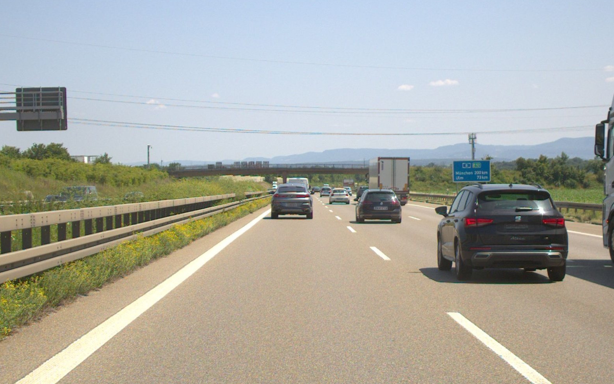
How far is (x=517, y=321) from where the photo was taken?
16.0 m

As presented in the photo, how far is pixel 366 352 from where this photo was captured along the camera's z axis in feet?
41.7

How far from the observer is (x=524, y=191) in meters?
20.5

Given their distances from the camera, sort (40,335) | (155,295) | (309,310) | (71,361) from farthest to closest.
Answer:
(155,295), (309,310), (40,335), (71,361)

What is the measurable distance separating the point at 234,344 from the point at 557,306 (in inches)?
246

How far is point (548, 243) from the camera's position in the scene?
19.9m

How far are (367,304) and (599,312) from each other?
9.99 feet

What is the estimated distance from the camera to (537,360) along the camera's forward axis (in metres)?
12.1

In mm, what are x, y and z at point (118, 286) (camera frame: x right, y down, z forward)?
(-2869, 1422, 20378)

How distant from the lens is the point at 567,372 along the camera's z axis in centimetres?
1152

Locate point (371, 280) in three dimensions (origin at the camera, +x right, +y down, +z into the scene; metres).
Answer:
(1.09, 1.49, 22.74)

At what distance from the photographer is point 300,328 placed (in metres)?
14.9

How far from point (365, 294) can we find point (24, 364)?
8.67 metres

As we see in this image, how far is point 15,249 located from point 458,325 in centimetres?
560

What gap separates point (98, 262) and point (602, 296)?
7.44m

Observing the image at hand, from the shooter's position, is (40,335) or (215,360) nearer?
(215,360)

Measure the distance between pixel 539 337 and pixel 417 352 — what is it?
1.96 metres

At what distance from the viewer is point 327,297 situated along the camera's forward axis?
1920 cm

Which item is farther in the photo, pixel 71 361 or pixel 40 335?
pixel 40 335

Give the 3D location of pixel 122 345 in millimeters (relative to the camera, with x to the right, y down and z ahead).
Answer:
(-1807, 1490, 13157)

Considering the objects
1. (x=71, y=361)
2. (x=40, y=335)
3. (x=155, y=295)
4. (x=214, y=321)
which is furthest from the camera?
(x=155, y=295)

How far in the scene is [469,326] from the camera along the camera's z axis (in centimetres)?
1534
